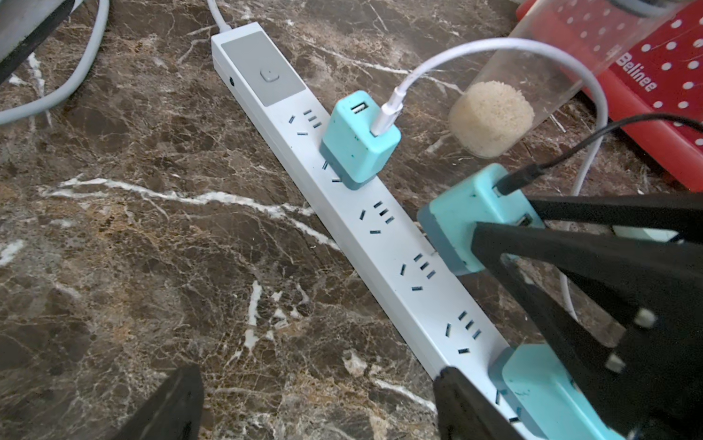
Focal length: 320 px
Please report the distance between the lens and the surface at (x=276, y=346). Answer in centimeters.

19.6

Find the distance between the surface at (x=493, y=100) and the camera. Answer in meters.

0.269

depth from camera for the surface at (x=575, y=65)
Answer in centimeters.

15.3

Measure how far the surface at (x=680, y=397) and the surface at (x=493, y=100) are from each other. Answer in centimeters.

21.6

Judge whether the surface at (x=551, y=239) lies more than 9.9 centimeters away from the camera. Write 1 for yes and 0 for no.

1

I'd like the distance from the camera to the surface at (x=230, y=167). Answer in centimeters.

22.9

